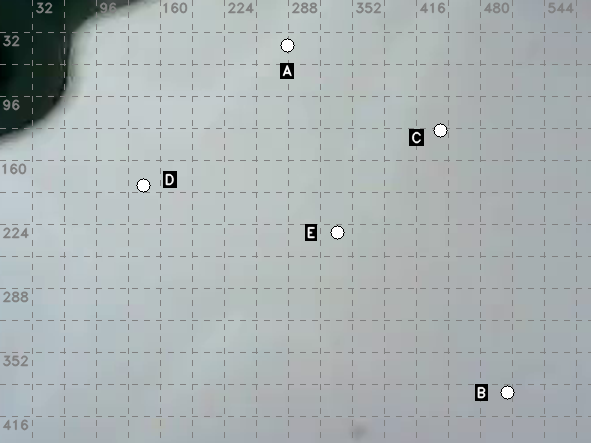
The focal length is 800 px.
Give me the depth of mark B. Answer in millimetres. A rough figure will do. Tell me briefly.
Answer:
Maybe 259 millimetres.
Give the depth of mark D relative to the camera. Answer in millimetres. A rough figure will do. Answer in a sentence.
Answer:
The camera is 250 millimetres from mark D.
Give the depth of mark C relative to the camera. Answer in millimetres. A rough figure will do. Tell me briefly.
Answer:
259 millimetres, roughly.
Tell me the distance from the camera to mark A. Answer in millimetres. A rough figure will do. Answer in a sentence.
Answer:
The camera is 255 millimetres from mark A.
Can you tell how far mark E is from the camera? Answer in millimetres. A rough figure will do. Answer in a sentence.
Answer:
The depth is 255 millimetres.
